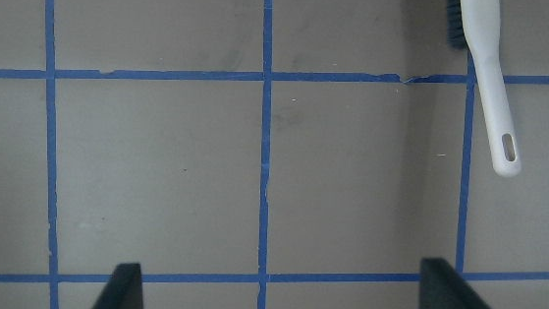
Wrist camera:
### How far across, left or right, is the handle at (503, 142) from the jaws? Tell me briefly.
About 24.9 cm to the right, I think.

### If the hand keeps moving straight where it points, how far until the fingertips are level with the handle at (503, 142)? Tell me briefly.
Roughly 29.9 cm.

